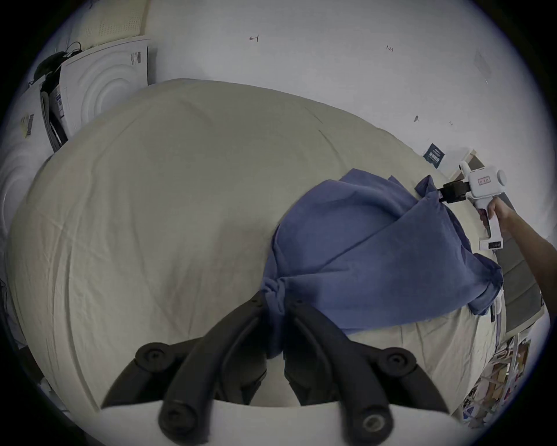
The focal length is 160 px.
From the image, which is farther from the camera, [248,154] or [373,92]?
[373,92]

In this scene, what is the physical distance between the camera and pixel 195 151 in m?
0.200

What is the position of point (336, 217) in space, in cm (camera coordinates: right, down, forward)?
(6.5, -0.7, 17.8)

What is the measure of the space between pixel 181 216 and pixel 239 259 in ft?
0.235

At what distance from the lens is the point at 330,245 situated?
0.160 metres

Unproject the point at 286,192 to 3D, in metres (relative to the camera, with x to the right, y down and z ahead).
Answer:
(0.009, -0.036, 0.188)

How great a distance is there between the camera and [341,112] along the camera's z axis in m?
0.622

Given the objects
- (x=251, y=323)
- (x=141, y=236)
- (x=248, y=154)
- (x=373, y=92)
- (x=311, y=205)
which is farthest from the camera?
(x=373, y=92)

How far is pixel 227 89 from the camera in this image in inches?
18.77

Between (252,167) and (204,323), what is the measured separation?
180mm

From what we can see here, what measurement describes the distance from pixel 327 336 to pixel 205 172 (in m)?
0.197

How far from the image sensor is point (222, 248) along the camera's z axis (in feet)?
0.438

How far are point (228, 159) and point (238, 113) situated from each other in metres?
0.199

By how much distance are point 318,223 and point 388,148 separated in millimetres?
533

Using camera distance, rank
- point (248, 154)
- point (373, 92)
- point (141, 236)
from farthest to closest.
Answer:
point (373, 92) > point (248, 154) > point (141, 236)

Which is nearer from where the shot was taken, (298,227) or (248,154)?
(298,227)

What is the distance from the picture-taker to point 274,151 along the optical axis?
237mm

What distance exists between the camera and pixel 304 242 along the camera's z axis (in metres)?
0.156

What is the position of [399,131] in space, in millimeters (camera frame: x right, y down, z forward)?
(715, -550, 703)

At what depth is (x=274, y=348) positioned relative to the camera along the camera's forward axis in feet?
0.279

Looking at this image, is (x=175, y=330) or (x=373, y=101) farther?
(x=373, y=101)

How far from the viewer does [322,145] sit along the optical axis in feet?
0.956

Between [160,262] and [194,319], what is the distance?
5.5 centimetres
